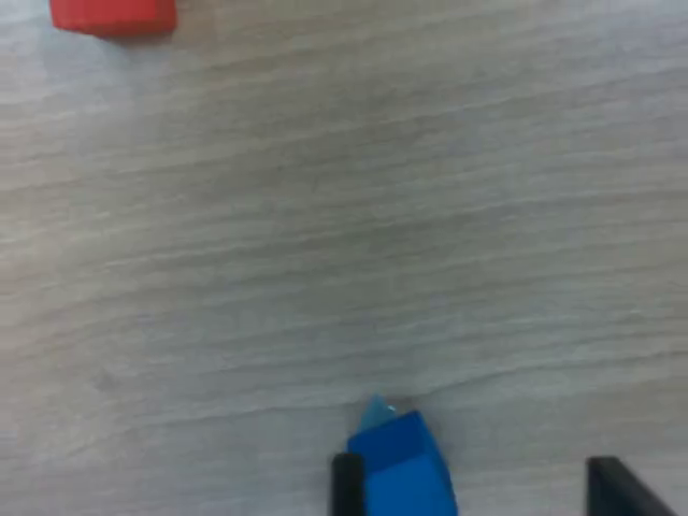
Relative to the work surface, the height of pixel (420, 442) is 0.8 inches.
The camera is 7.6 inches above the work surface.
